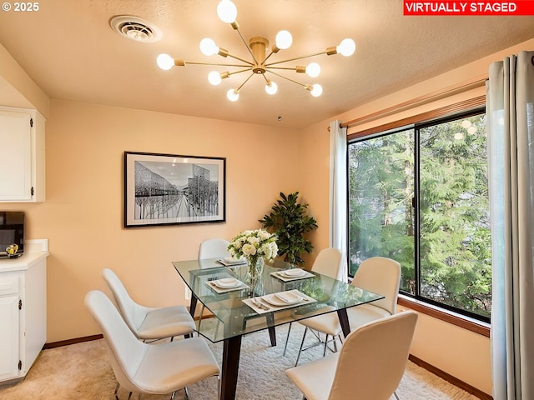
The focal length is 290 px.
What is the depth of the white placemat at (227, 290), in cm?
218.6
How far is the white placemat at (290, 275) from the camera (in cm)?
251.8
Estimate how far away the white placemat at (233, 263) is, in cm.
297.7
